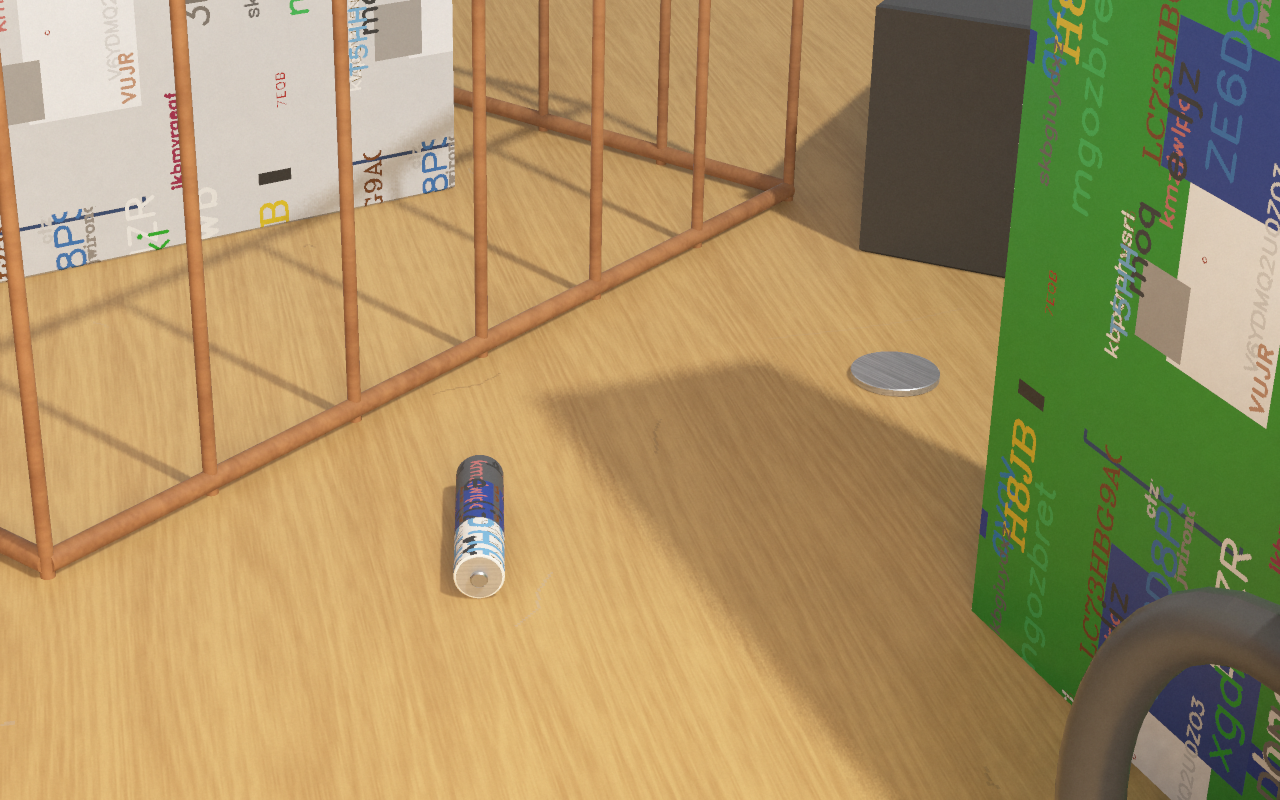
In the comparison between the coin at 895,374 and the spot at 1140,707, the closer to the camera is the spot at 1140,707.
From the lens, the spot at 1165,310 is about 39.1cm away.
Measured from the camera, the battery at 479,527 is 47.7cm away.
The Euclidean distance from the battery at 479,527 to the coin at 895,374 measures 13.6cm.
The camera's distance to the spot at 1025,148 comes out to 42.4cm.
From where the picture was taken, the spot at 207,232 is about 63.7cm away.
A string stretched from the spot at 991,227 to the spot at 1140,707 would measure 32.7cm.
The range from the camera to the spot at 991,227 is 62.2cm.
